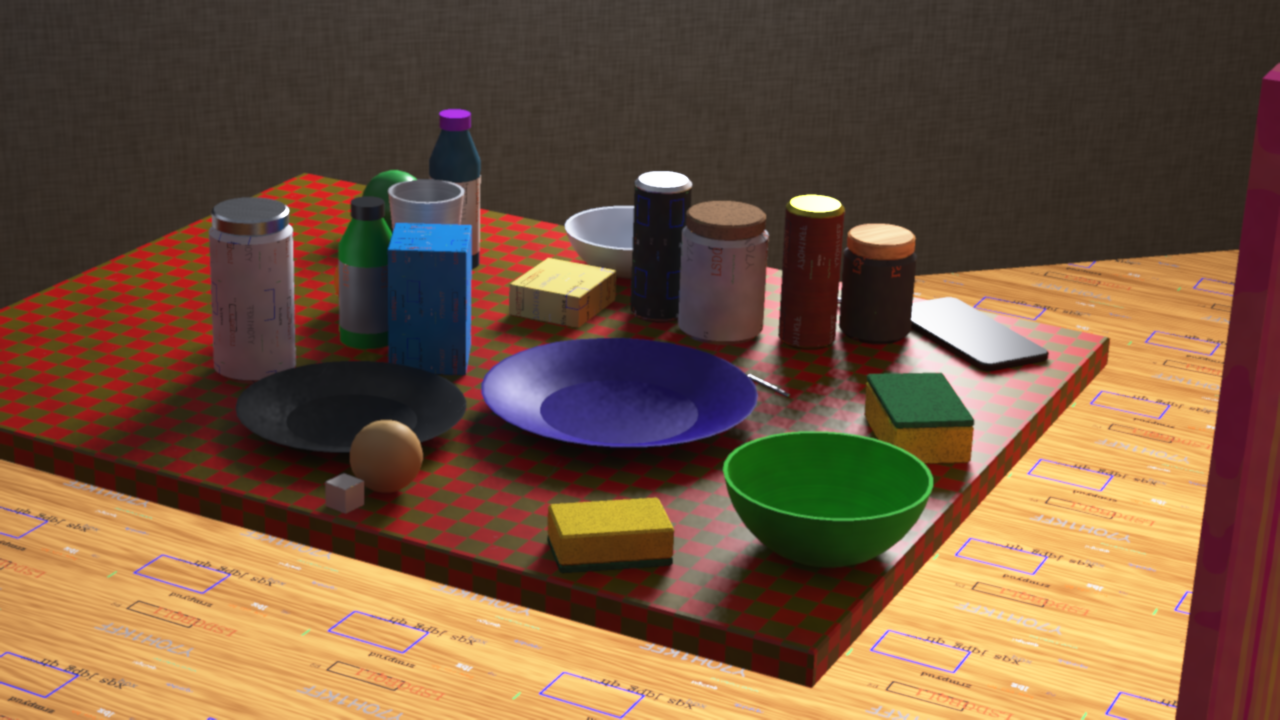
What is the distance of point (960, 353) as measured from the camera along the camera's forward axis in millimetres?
2173

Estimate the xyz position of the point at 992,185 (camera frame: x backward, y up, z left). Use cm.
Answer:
(-506.8, 37.1, -75.0)

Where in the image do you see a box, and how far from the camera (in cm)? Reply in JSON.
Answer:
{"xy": [562, 292], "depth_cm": 221.1}

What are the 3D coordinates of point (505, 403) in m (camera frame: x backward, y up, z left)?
(-2.005, -0.037, 0.113)

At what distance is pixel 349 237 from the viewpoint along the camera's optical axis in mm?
2121

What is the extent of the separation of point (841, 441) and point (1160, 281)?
11.160ft

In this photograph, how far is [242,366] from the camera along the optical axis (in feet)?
6.74

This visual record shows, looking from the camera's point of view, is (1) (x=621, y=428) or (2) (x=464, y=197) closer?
(1) (x=621, y=428)

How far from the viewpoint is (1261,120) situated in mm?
1382

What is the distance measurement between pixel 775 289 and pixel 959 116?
274.4 cm

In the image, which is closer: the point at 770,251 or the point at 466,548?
the point at 466,548

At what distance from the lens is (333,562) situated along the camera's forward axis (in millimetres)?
3780

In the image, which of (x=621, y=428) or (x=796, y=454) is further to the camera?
(x=621, y=428)

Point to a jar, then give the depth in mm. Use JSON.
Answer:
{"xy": [878, 284], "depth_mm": 2172}

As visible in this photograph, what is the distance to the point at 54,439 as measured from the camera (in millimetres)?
1947

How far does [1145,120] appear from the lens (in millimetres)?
5123

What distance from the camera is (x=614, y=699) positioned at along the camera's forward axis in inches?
134.49

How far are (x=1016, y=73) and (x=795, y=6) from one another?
1.744ft

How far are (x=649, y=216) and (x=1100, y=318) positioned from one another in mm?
2863
